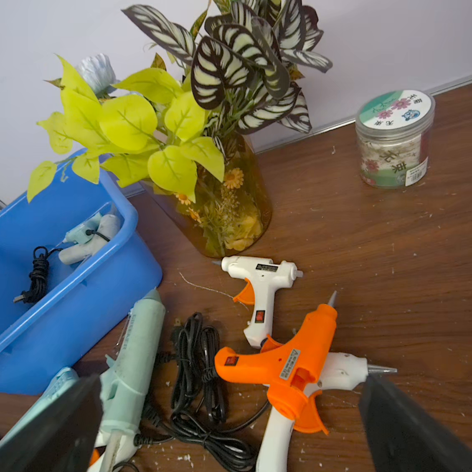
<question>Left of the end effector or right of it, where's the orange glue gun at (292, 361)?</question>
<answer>right</answer>
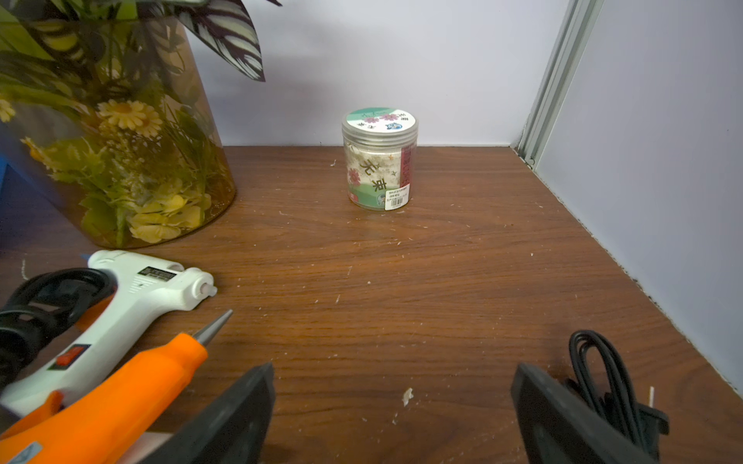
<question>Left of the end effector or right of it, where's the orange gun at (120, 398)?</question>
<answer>left</answer>
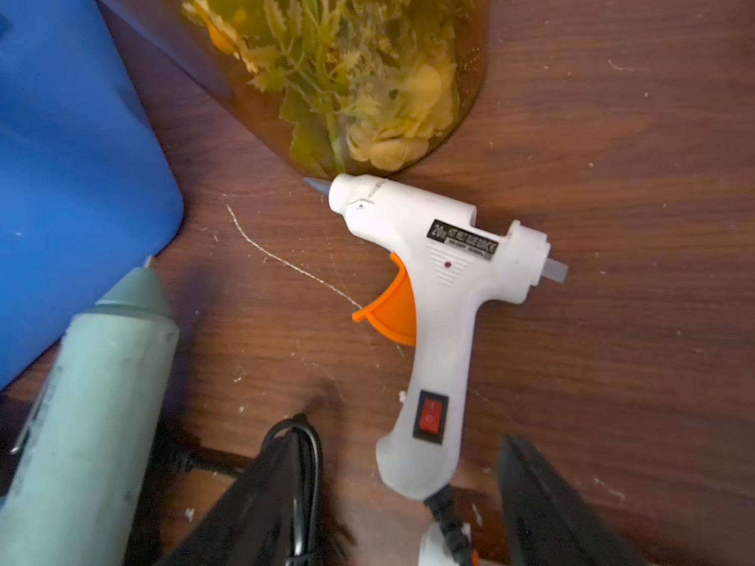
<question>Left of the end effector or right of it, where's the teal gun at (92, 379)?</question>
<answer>left</answer>
